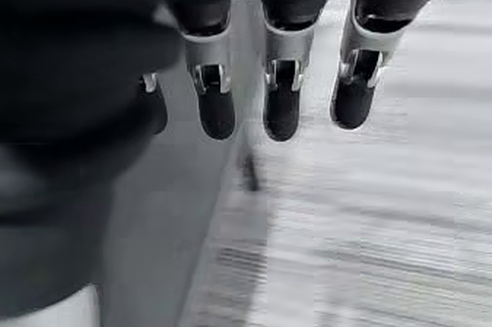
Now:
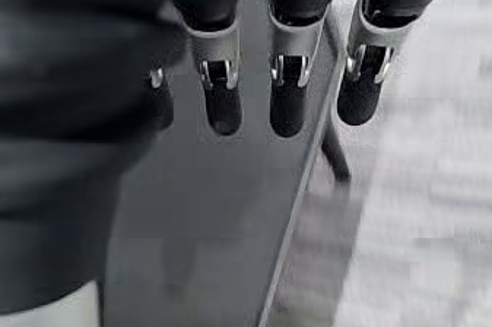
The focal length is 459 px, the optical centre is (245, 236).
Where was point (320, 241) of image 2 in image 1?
[236, 253]
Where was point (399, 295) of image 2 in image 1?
[313, 307]
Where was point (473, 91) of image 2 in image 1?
[376, 107]
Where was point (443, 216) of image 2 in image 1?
[353, 227]
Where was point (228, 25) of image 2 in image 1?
on the gripper
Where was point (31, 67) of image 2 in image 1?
on the gripper
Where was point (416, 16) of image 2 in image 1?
on the gripper
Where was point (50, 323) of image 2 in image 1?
on the gripper
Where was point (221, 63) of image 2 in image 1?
on the gripper
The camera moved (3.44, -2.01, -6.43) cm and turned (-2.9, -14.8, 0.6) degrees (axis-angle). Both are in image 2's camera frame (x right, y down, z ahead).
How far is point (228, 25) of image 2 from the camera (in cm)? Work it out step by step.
In image 1: it moves with the camera, so can't triangulate
Depth by eye ≈ 13.7 cm
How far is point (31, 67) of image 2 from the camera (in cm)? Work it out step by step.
In image 1: it moves with the camera, so can't triangulate
Depth by eye ≈ 4.9 cm
